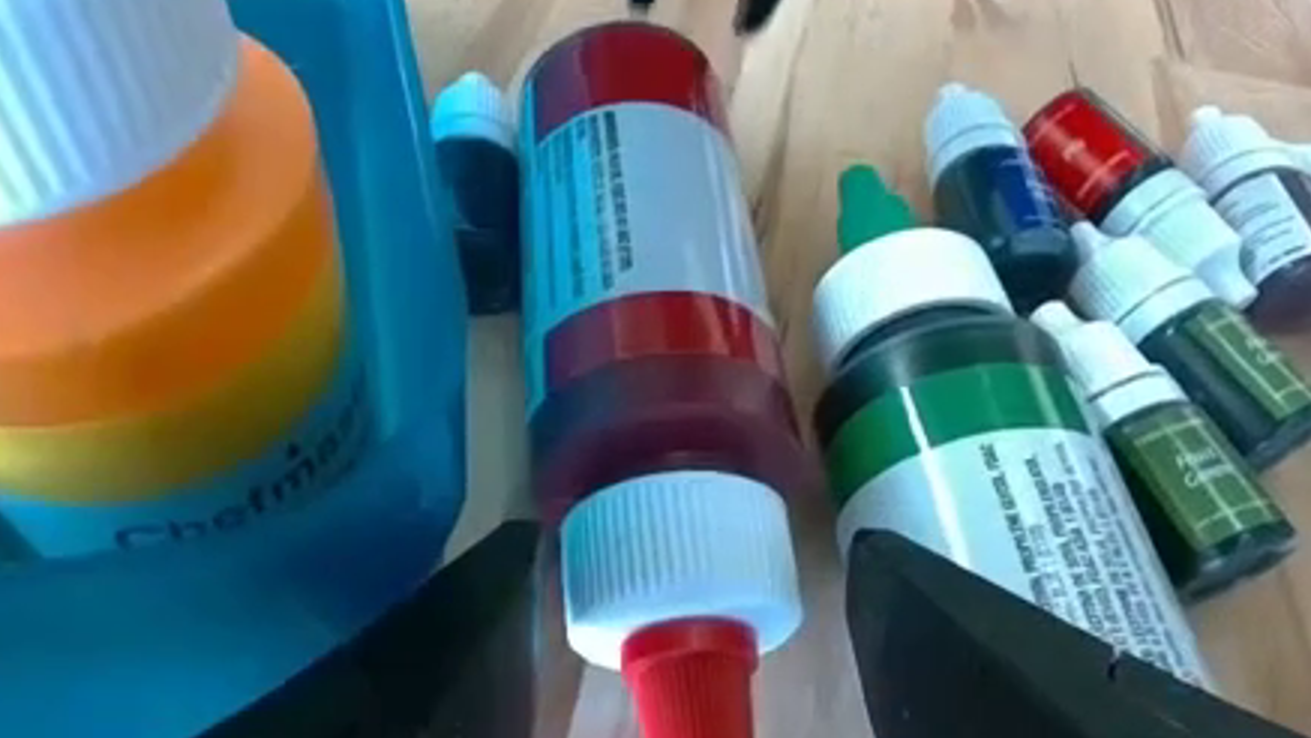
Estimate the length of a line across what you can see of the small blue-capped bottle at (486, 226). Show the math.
Actual size: about 4.3 cm
Edges: (464, 77), (500, 311)
Apparent size = sqrt((500 - 464)^2 + (311 - 77)^2) = 237 px
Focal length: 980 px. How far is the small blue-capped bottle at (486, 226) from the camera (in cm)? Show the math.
Distance = focal length * actual size / apparent size = 980 * 4.3 / 237 = 17.8 cm
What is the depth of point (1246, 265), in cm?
17.0
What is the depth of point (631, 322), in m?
0.122
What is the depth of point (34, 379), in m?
0.068
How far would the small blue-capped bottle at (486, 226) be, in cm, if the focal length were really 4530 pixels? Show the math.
Distance = focal length * actual size / apparent size = 4530 * 4.3 / 237 = 82.2 cm
